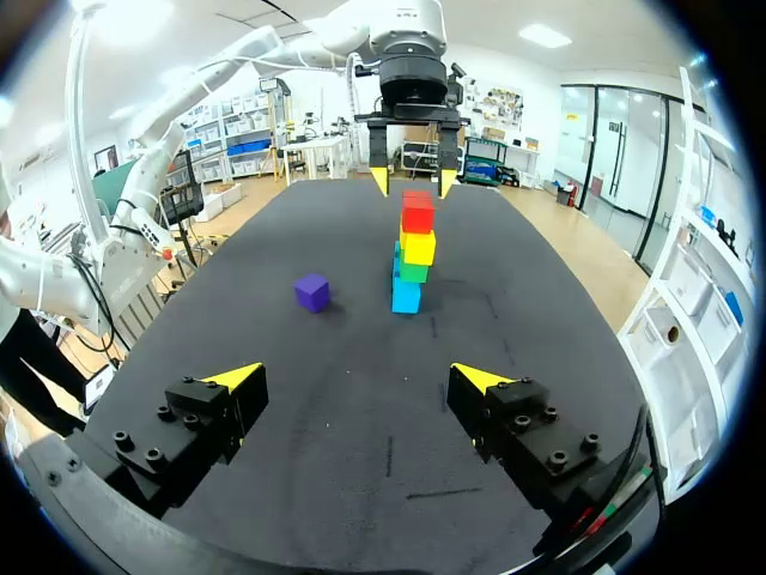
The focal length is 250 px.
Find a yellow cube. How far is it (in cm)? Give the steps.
Pixel: (419, 246)
Edges: (401, 244), (434, 249)
Apparent size = √((434 - 401)² + (249 - 244)²) = 33 px
True size ≈ 3.5 cm
Distance from the camera = focal length · true size / apparent size = 250 · 3.5 / 33 = 26.5 cm
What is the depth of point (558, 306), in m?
0.292
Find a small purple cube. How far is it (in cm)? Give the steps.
Pixel: (312, 288)
Edges: (310, 275), (315, 311)
Apparent size = √((315 - 310)² + (311 - 275)²) = 36 px
True size ≈ 4.4 cm
Distance from the camera = focal length · true size / apparent size = 250 · 4.4 / 36 = 30.6 cm
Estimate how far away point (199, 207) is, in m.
1.608
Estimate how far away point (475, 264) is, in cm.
37.9
